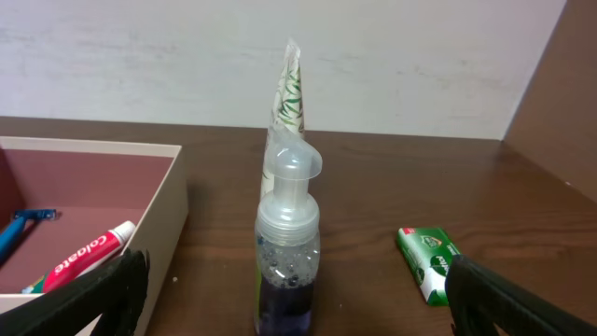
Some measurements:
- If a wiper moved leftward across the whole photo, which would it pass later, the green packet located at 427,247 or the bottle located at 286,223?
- The bottle.
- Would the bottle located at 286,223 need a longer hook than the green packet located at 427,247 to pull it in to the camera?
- No.
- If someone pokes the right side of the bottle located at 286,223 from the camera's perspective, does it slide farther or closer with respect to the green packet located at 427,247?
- Farther.
